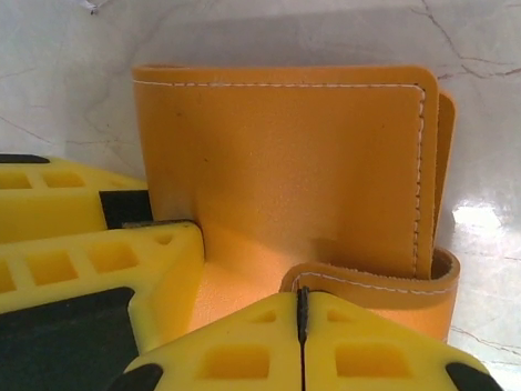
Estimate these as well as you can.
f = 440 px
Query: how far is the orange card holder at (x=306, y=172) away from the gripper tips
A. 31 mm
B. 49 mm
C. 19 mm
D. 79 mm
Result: A
